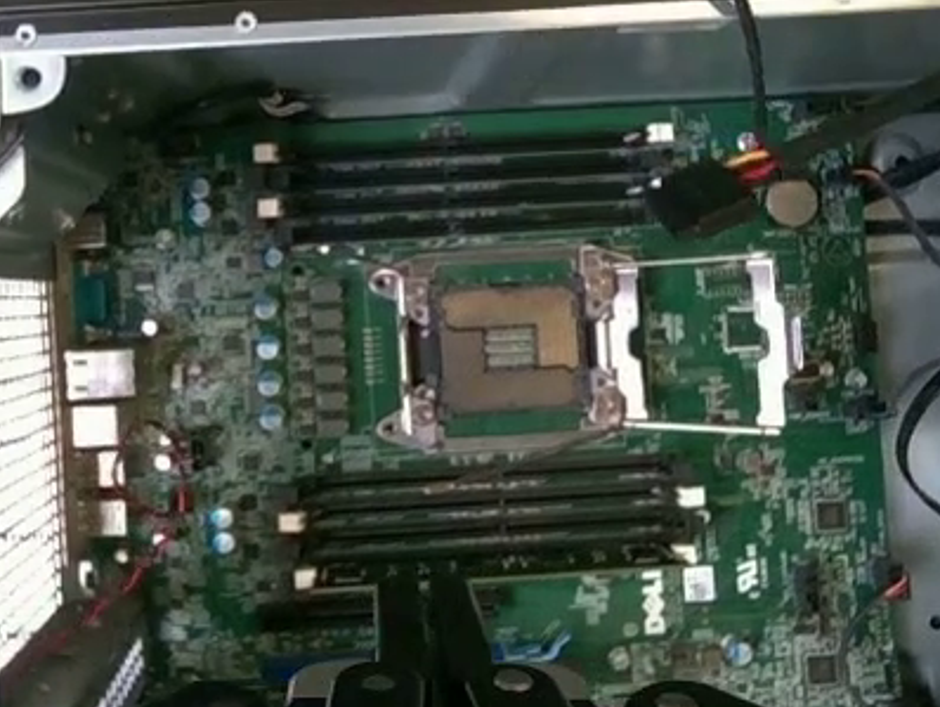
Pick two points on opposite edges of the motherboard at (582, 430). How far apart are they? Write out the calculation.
Physical size ≈ 30.6 cm
Edge pixels: (76, 443), (876, 424)
Size in the image = sqrt((876 - 76)^2 + (443 - 424)^2) = 800 px
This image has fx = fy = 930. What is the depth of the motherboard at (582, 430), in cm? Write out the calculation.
Depth = focal length * physical size / size in the image = 930 * 30.6 / 800 = 35.6 cm
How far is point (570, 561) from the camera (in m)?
0.341
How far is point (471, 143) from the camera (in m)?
0.361
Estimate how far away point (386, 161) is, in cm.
36.0
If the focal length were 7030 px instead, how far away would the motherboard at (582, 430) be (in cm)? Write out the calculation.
Depth = focal length * physical size / size in the image = 7030 * 30.6 / 800 = 268.9 cm
